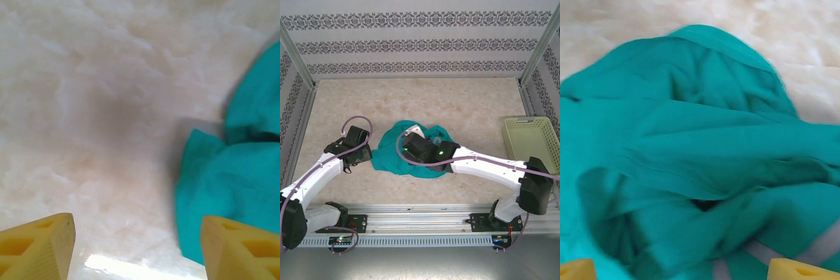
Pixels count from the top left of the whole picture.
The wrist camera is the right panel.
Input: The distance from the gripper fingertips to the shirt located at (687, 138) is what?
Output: approx 13.2cm
